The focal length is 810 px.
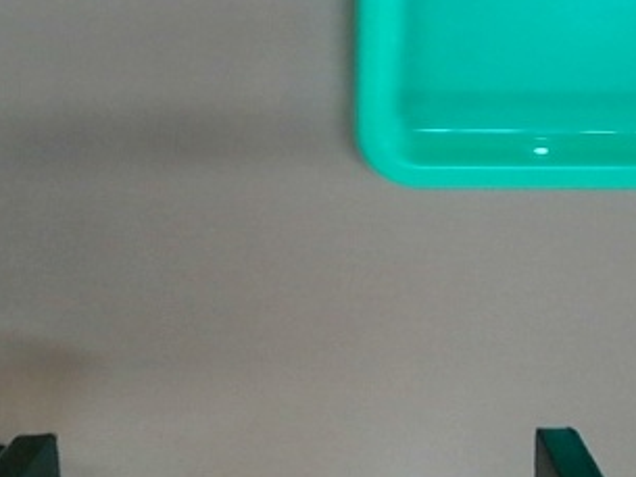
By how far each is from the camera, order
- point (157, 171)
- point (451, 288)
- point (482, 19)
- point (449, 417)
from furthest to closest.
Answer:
1. point (449, 417)
2. point (451, 288)
3. point (157, 171)
4. point (482, 19)

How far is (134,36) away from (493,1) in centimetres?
20.4

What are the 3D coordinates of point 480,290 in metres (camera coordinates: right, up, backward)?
(0.105, -0.033, -0.524)

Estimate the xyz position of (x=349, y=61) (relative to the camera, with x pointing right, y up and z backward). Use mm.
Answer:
(18, 102, -458)

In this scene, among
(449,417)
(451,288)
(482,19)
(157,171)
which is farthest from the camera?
(449,417)

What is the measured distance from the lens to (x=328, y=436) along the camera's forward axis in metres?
0.577

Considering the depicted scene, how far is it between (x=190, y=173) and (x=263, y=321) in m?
0.111

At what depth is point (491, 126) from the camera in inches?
18.65

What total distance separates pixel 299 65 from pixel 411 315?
18.1cm

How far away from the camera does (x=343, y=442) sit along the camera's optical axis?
22.78 inches

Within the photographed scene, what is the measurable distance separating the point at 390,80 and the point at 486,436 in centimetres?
27.3

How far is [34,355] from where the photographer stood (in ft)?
1.795

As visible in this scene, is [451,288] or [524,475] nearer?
[451,288]

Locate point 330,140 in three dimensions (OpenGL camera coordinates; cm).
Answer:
(0.8, 5.9, -47.9)

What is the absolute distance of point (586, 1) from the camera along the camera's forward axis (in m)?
0.440

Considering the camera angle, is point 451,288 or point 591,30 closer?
point 591,30

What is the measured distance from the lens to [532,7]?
442 millimetres

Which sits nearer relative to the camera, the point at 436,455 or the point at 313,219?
the point at 313,219

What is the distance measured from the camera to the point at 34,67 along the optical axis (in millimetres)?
461

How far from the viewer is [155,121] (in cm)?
47.5

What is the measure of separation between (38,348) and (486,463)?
0.318m

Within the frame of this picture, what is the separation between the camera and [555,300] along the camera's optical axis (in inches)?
20.77

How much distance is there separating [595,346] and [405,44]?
246 mm
